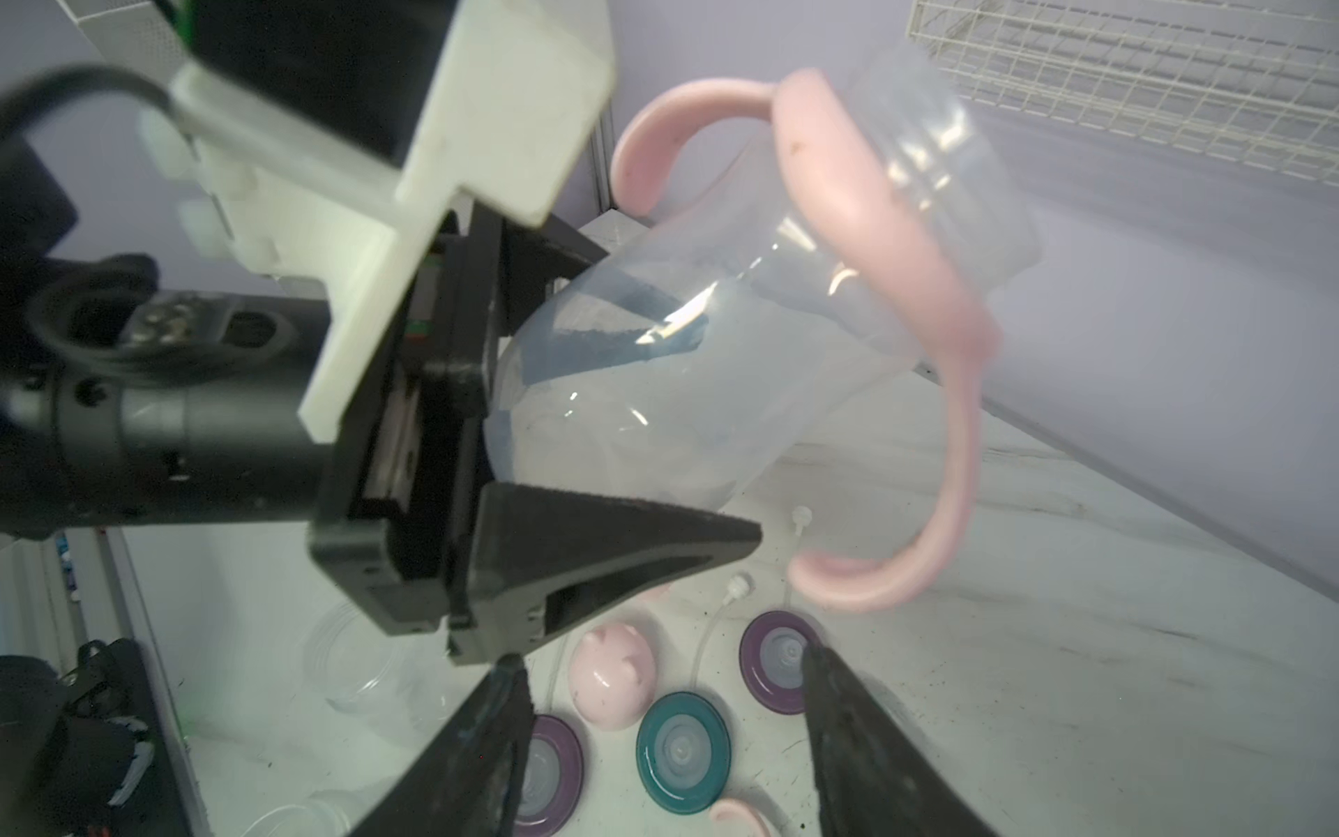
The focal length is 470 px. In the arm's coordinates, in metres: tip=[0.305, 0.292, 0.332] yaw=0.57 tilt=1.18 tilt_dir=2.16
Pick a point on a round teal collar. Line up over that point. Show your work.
Round teal collar: pixel (681, 751)
Spot straight below the gripper: (674, 796)
Offset right in the picture ≈ 0.005 m
Offset up in the picture ≈ 0.023 m
Picture right, in the arm's axes = (cos(yaw), sin(yaw)) = (cos(0.57), sin(0.57)) = (0.842, 0.540)
Picture up, in the arm's axes = (-sin(yaw), cos(yaw)) = (-0.540, 0.842)
Move = offset right * picture right + offset up * picture up = 0.005 * (0.842, 0.540) + 0.023 * (-0.540, 0.842) = (-0.008, 0.022) m
Goal = tip + move = (0.305, 0.292) + (-0.008, 0.022) = (0.297, 0.314) m
Length of the move = sqrt((-0.008)^2 + 0.022^2) = 0.023 m
Lined up before the move (within 0.02 m)? 0.023 >= 0.02, so no
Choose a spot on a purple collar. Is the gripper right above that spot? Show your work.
Purple collar: pixel (779, 664)
Spot straight below the gripper: (674, 796)
Offset right in the picture ≈ 0.081 m
Offset up in the picture ≈ 0.076 m
Picture right, in the arm's axes = (cos(yaw), sin(yaw)) = (cos(0.57), sin(0.57)) = (0.842, 0.540)
Picture up, in the arm's axes = (-sin(yaw), cos(yaw)) = (-0.540, 0.842)
Move = offset right * picture right + offset up * picture up = 0.081 * (0.842, 0.540) + 0.076 * (-0.540, 0.842) = (0.027, 0.108) m
Goal = tip + move = (0.305, 0.292) + (0.027, 0.108) = (0.332, 0.400) m
Length of the move = sqrt(0.027^2 + 0.108^2) = 0.111 m
Lined up (within 0.02 m)? 0.111 >= 0.02, so no
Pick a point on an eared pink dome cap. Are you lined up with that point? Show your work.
Eared pink dome cap: pixel (611, 681)
Spot straight below the gripper: (674, 796)
Offset right in the picture ≈ -0.045 m
Offset up in the picture ≈ 0.058 m
Picture right, in the arm's axes = (cos(yaw), sin(yaw)) = (cos(0.57), sin(0.57)) = (0.842, 0.540)
Picture up, in the arm's axes = (-sin(yaw), cos(yaw)) = (-0.540, 0.842)
Move = offset right * picture right + offset up * picture up = -0.045 * (0.842, 0.540) + 0.058 * (-0.540, 0.842) = (-0.069, 0.025) m
Goal = tip + move = (0.305, 0.292) + (-0.069, 0.025) = (0.236, 0.317) m
Length of the move = sqrt((-0.069)^2 + 0.025^2) = 0.073 m
Lined up (within 0.02 m)? 0.073 >= 0.02, so no
